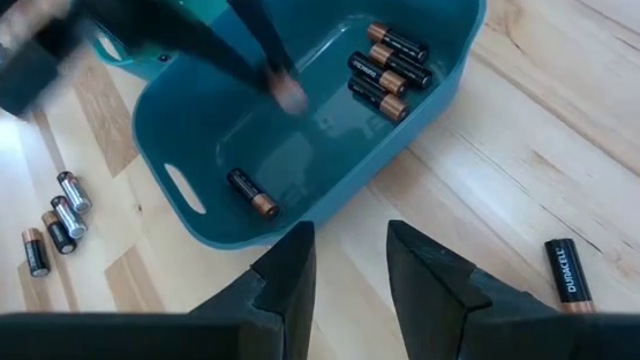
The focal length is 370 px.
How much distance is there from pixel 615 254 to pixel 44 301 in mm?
430

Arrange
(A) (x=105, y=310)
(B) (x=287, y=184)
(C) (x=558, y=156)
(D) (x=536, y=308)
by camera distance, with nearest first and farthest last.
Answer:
1. (D) (x=536, y=308)
2. (C) (x=558, y=156)
3. (B) (x=287, y=184)
4. (A) (x=105, y=310)

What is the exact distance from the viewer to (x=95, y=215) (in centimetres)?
34.3

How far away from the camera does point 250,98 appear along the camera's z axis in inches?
11.86

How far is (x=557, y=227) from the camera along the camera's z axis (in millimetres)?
212

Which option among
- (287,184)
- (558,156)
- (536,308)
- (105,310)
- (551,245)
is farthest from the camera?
(105,310)

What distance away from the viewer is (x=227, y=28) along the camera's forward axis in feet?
0.806

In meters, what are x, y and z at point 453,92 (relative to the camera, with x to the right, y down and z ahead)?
(0.083, -0.054, 0.235)

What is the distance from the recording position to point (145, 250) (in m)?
0.309

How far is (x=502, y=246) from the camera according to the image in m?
0.218

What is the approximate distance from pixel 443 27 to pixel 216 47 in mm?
149

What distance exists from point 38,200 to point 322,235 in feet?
1.039

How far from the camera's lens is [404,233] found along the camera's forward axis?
0.095 m

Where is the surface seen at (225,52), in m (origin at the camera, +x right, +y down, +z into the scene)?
(-0.047, -0.063, 0.183)

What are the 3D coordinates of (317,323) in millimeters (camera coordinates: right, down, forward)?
(-2, 92, 241)

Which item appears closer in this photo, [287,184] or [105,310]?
[287,184]

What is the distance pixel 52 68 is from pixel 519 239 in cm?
24.5

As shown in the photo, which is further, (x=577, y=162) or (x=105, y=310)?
(x=105, y=310)

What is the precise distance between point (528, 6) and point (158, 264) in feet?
1.105

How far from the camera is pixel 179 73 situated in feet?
0.833

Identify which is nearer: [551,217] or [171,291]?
[551,217]

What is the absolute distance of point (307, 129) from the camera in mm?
285

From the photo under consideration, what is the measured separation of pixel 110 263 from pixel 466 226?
11.31 inches
